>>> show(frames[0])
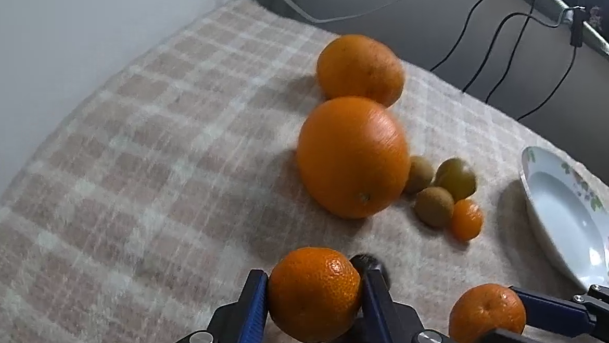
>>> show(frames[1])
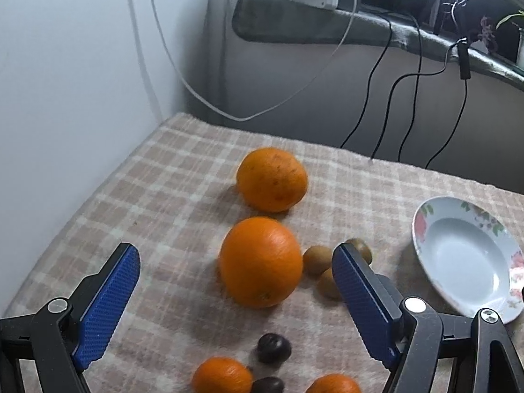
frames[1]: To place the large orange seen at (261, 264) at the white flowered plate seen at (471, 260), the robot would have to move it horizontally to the right in the image.
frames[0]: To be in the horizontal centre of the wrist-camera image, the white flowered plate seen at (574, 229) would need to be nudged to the left.
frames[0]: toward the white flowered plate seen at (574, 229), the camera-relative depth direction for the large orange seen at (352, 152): farther
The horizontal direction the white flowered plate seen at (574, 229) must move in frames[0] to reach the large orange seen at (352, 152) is left.
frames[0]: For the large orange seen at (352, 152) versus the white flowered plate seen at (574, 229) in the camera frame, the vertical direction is up.
